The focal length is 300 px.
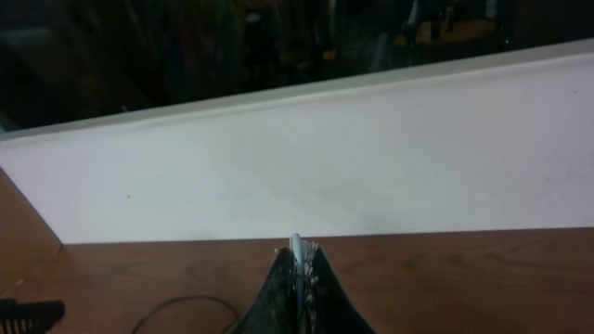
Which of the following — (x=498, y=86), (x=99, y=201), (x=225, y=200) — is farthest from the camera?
(x=99, y=201)

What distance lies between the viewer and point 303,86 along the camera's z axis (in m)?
0.604

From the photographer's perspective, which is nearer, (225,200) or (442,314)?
(442,314)

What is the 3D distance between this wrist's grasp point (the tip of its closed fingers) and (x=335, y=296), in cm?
3.3

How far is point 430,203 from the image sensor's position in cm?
65.7

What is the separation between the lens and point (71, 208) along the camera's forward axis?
862 millimetres

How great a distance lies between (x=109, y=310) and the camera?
2.273 feet

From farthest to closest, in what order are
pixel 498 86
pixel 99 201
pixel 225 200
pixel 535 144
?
pixel 99 201
pixel 225 200
pixel 535 144
pixel 498 86

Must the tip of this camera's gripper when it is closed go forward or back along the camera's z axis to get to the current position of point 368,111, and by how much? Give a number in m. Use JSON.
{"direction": "forward", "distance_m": 0.478}

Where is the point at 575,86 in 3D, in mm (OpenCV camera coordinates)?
(468, -131, 496)

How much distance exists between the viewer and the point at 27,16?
723mm

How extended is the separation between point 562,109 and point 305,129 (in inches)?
17.85

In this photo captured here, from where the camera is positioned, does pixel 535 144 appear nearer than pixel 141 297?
Yes

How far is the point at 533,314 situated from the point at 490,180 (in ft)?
0.803

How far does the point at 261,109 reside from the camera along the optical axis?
1.996 feet

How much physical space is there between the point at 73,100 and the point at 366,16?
30.77 inches

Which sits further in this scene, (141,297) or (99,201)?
(99,201)

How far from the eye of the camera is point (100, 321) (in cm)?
66.9

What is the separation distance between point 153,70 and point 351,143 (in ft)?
1.680

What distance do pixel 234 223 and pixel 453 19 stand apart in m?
0.659

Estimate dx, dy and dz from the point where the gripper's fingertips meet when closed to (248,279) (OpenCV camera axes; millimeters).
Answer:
(-105, 227, 595)

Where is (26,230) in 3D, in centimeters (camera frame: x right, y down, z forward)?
(-78.3, 19.0, 87.2)

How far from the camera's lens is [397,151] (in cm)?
60.7

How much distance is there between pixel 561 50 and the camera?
0.492m

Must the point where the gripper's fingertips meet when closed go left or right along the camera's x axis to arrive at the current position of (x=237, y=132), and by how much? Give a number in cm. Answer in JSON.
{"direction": "left", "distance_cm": 12.2}

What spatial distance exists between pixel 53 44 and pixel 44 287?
63.9 cm

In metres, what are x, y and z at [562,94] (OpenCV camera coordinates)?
(0.454, -0.121, 0.504)
